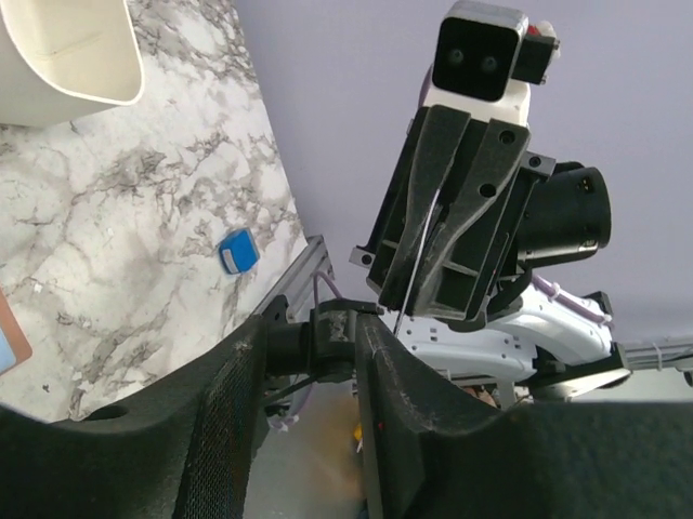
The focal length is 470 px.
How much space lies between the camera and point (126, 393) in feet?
1.192

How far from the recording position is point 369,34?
2.256 ft

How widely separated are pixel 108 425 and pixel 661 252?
0.835 m

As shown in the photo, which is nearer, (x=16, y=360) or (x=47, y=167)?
(x=16, y=360)

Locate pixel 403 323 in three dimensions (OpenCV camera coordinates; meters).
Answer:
(0.064, 0.073, 0.535)

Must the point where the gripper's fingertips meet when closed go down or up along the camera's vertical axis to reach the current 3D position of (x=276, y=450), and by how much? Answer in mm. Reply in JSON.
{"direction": "down", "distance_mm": 215}

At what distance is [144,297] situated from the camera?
0.400 metres

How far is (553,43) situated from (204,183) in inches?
15.23

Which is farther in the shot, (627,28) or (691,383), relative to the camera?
(691,383)

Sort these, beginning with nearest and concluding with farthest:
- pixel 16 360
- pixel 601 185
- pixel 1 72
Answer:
pixel 1 72 → pixel 16 360 → pixel 601 185

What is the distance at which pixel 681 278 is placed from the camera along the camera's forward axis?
2.395 feet

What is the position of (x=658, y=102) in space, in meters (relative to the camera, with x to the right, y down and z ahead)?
(0.420, -0.212, 0.640)

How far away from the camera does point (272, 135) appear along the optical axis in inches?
28.80

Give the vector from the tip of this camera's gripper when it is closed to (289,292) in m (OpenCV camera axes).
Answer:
(-0.071, 0.027, 0.528)

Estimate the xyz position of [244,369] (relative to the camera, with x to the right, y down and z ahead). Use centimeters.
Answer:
(-2.5, 2.6, 11.2)

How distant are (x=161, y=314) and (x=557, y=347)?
40.2 cm

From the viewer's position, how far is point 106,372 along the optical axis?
34.8 cm

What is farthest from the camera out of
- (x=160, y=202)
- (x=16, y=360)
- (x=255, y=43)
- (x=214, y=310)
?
(x=255, y=43)

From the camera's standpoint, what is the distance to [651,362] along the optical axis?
0.737 metres

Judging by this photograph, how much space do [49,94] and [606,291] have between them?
78.5 centimetres

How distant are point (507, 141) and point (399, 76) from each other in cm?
51.3

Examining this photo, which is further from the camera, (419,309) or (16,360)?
(16,360)

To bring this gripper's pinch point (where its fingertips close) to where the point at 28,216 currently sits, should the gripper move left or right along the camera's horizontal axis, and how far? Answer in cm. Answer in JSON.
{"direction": "left", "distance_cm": 20.2}

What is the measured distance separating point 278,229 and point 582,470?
2.223ft

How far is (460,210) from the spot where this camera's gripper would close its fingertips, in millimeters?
98

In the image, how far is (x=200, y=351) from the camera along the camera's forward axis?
1.524ft

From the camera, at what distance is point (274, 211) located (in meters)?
0.690
